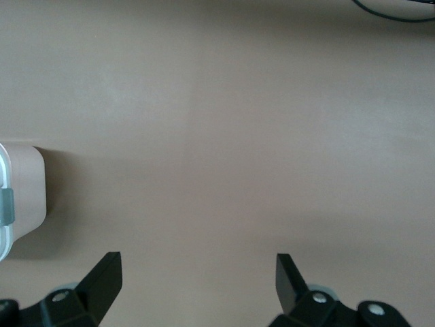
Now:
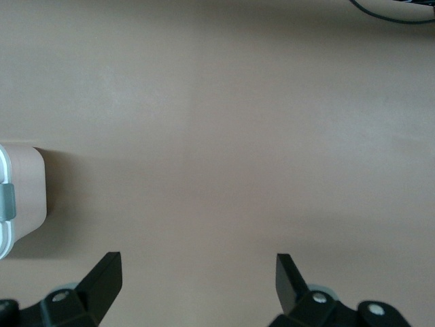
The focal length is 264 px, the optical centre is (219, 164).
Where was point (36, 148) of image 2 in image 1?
[36, 148]
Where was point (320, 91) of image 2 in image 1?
[321, 90]
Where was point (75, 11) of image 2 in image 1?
[74, 10]
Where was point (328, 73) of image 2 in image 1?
[329, 72]
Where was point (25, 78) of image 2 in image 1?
[24, 77]
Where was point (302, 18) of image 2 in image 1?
[303, 17]
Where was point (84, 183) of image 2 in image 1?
[84, 183]
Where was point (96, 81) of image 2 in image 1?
[96, 80]
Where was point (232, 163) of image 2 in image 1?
[233, 163]
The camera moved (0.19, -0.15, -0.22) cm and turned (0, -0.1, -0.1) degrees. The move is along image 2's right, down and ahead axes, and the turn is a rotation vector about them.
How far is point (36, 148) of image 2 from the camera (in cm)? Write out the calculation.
Same point in image 1: (36, 148)
Lens distortion: small
Without the rotation = (36, 148) rotated by (0, 0.1, 0.1) degrees = (37, 148)
Parallax in x = 37 - 36 = 1 px, too small to triangulate
Depth ~ 59.8 cm
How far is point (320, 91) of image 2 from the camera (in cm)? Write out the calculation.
Same point in image 1: (321, 90)
Lens distortion: small
Without the rotation = (321, 90) rotated by (0, 0.1, 0.1) degrees = (322, 90)
Parallax in x = 322 - 320 = 2 px, too small to triangulate
Depth ~ 58.6 cm
